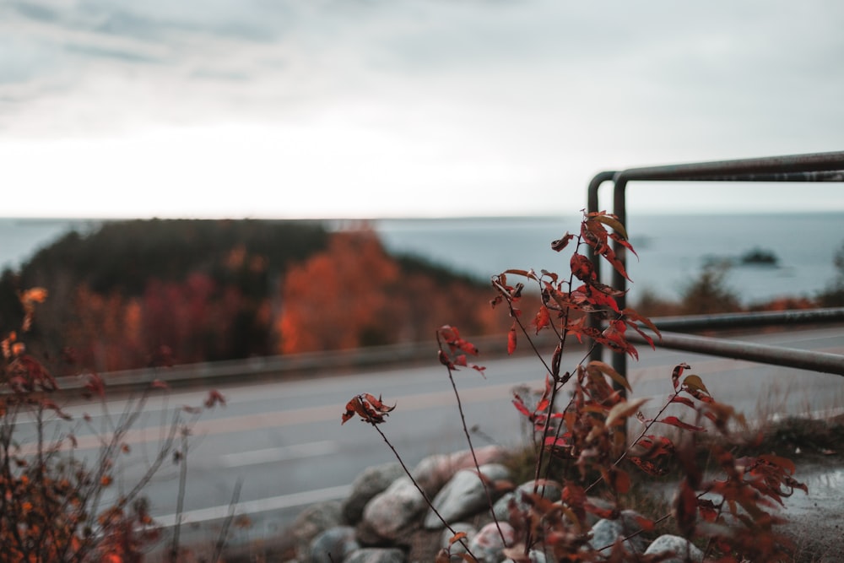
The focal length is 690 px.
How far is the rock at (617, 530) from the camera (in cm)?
269.9
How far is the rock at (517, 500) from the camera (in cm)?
337.3
